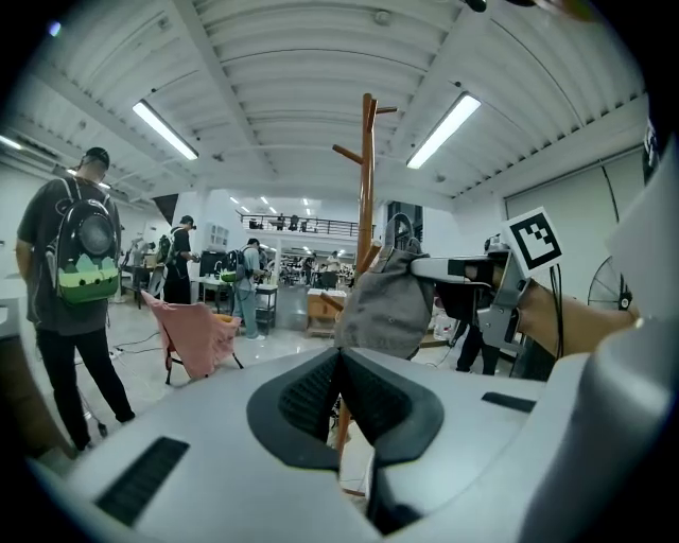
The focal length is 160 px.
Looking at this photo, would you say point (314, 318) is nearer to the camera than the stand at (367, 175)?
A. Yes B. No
B
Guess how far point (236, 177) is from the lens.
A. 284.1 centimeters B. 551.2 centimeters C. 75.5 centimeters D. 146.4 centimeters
A
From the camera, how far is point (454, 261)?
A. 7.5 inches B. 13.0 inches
A
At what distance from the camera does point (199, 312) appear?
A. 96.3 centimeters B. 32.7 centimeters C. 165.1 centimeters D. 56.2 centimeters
A
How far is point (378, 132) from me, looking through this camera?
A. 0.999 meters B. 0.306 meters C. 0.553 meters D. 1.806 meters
D
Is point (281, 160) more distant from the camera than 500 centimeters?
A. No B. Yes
A
